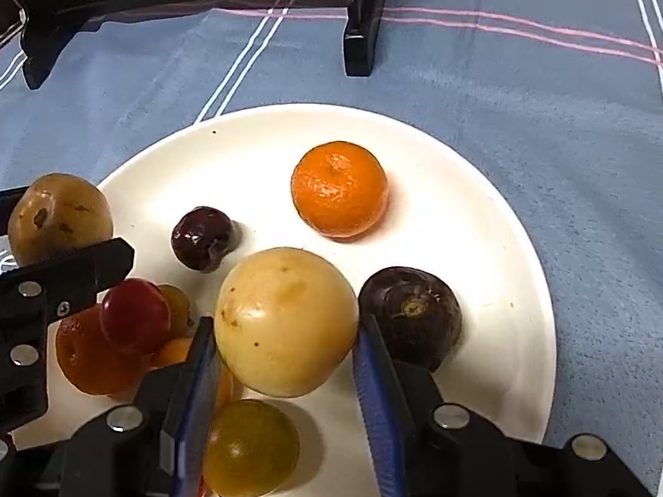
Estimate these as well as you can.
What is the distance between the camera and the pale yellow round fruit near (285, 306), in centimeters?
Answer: Roughly 10 cm from the viewpoint.
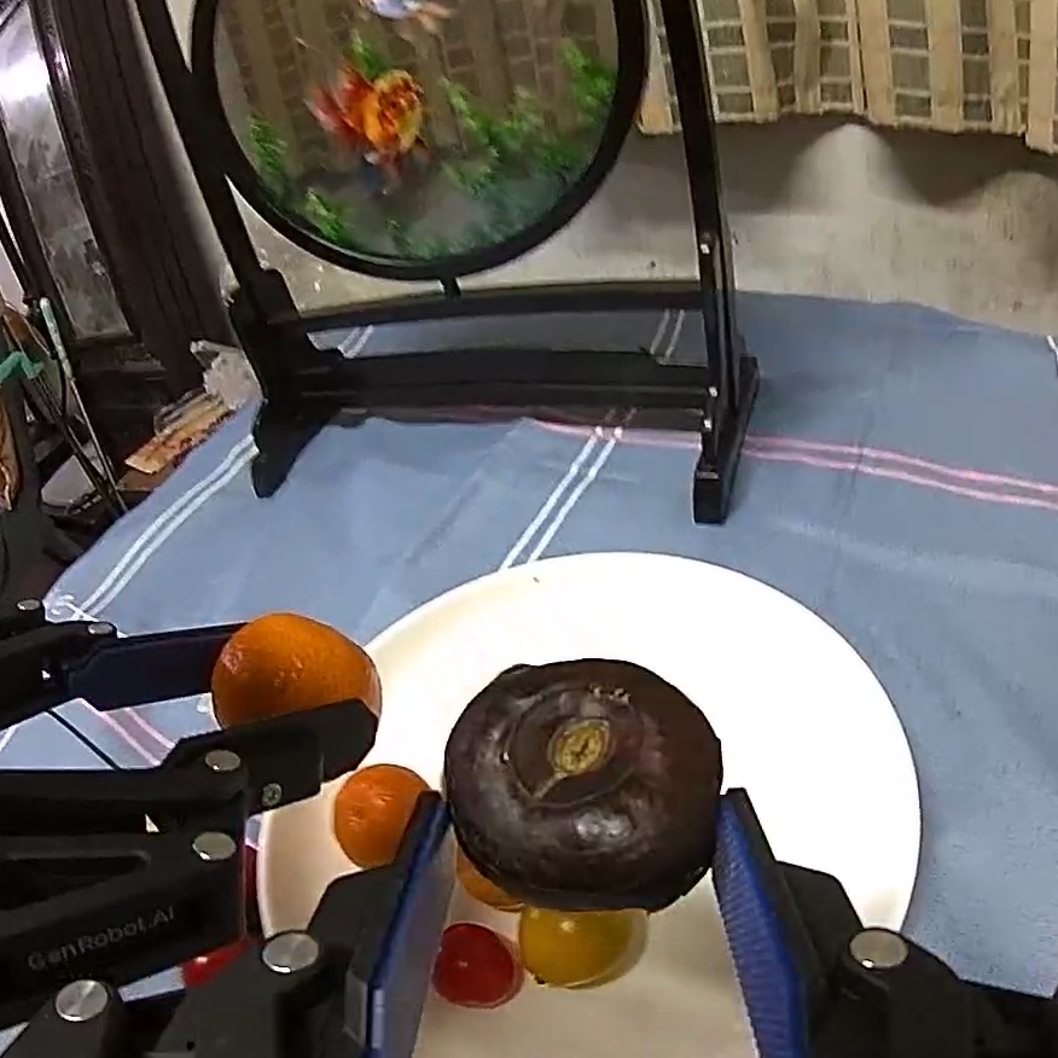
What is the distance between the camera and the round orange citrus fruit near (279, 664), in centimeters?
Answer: Roughly 16 cm from the viewpoint.
